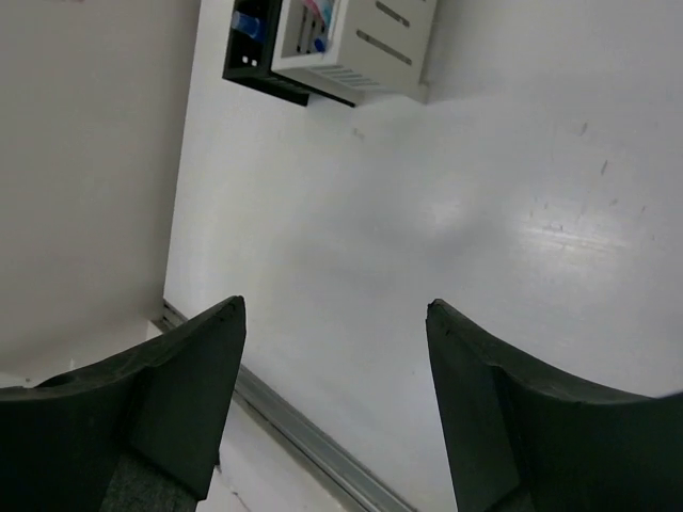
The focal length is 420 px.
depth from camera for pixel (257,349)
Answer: 0.669 m
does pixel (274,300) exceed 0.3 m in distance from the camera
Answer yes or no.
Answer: yes
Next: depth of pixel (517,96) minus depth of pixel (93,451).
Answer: 0.314 m
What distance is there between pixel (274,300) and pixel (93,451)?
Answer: 0.582 m
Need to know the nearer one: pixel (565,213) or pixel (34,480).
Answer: pixel (34,480)
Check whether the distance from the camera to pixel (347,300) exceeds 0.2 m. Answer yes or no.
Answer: yes
